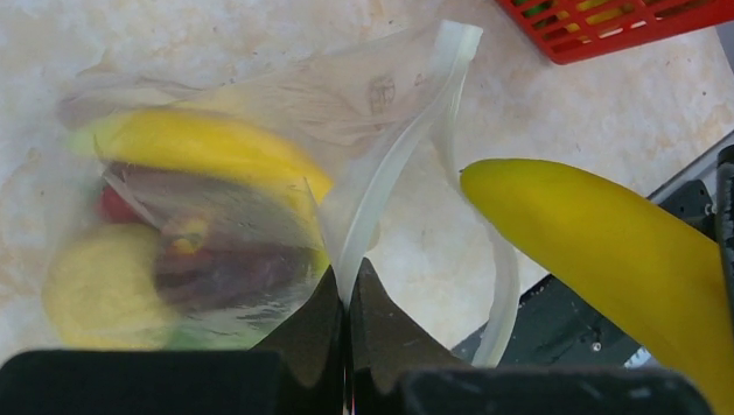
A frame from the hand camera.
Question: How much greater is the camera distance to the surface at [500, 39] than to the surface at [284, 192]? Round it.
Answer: 19 centimeters.

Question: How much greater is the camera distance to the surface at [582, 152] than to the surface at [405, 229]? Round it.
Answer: 9 centimeters.

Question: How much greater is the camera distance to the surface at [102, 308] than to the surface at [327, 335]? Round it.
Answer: 21 centimeters.

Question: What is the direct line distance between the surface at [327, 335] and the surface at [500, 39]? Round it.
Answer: 44 centimeters.

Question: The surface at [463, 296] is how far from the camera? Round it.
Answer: 43 centimeters.

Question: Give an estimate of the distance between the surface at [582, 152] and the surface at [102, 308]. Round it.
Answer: 44 centimeters.

